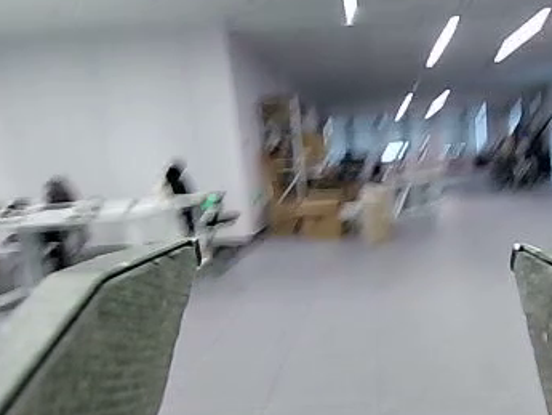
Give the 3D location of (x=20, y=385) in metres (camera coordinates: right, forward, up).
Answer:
(-0.029, 0.062, -0.021)

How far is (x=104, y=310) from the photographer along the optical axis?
0.237 feet

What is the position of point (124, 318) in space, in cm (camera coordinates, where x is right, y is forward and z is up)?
(-2.2, 7.6, -1.6)

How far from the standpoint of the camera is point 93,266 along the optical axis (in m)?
0.08

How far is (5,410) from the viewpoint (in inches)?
2.36

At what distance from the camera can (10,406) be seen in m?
0.06

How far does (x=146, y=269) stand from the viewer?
8.4 centimetres

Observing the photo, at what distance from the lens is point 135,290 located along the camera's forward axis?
0.261 ft

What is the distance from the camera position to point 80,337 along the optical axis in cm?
6.8

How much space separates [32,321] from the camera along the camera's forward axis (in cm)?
7.0

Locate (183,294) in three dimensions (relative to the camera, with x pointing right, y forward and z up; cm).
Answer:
(-1.8, 10.1, -1.7)

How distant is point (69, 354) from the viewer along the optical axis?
67 mm
